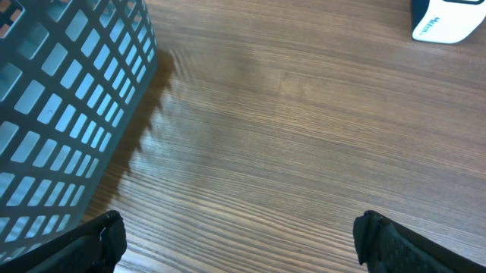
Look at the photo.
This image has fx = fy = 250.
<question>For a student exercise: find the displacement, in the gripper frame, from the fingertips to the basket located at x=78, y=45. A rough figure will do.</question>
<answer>15 centimetres to the left; 5 centimetres up; 16 centimetres forward</answer>
